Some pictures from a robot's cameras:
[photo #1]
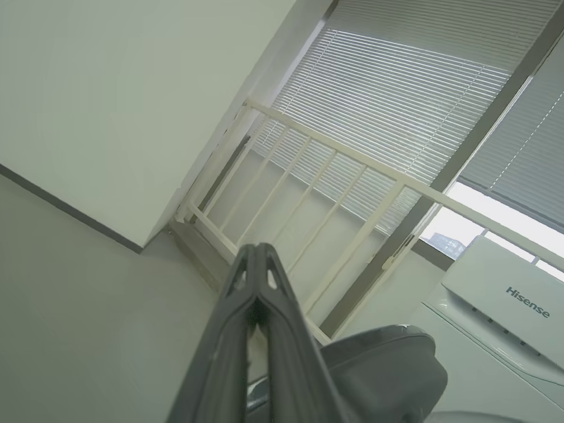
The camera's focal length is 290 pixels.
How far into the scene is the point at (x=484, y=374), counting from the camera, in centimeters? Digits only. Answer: 40.3
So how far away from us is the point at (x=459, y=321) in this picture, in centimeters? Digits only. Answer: 43.6
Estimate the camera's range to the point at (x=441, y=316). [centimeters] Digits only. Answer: 44.9
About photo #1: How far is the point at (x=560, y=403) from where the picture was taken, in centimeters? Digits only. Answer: 36.0
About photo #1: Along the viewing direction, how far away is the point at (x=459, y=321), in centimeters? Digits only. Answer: 43.6
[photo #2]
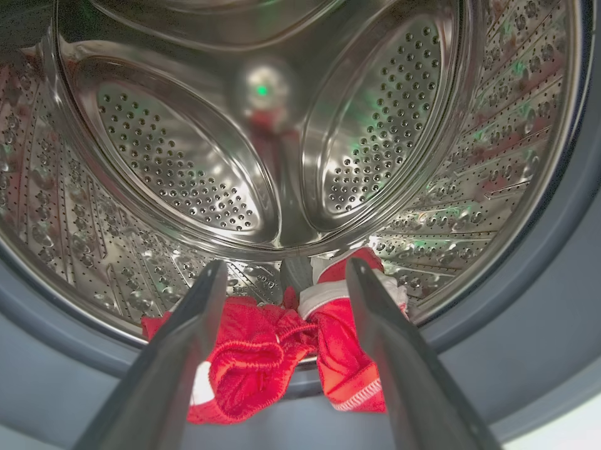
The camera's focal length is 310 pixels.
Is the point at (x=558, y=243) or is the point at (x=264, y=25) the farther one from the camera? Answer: point at (x=264, y=25)
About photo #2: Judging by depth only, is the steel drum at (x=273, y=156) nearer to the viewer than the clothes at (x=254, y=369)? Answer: no
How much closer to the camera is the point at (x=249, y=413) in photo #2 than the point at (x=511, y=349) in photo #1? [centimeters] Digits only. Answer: 21.4
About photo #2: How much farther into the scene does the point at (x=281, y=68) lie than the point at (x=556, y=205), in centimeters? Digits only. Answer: 23.2
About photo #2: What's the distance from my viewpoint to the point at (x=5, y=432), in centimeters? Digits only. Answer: 12.8
